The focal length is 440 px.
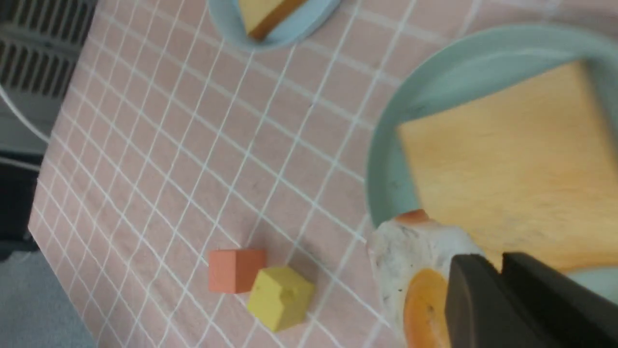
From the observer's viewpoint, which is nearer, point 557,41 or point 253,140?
point 557,41

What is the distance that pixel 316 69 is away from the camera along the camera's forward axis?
0.388 meters

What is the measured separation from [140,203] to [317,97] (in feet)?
0.897

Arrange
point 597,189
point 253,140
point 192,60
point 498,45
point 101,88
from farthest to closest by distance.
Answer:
point 101,88
point 192,60
point 253,140
point 498,45
point 597,189

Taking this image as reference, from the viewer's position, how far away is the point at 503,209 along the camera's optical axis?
0.261 m

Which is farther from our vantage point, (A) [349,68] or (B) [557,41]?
(A) [349,68]

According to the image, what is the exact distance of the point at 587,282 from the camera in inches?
9.68

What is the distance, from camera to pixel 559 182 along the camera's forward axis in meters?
0.245

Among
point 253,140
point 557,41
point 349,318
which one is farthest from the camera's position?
point 253,140

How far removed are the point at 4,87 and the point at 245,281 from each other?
27.00 inches

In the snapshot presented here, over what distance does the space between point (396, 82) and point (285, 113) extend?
0.113m

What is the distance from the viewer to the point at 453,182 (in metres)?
0.282

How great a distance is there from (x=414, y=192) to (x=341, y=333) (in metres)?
0.124

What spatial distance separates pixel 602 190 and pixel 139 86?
0.508 metres

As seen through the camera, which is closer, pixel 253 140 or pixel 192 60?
pixel 253 140

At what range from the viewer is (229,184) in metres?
0.437

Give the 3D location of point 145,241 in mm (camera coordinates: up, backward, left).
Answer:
(-69, -510, 201)

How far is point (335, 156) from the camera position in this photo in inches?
14.33

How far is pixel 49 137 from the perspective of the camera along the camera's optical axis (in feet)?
2.325

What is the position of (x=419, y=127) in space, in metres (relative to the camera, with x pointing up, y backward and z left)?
(0.037, -0.302, -0.069)

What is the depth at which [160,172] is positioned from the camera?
0.507 m

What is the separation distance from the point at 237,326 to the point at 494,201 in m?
0.260

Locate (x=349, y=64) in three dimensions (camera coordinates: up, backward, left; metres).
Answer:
(0.098, -0.367, -0.026)
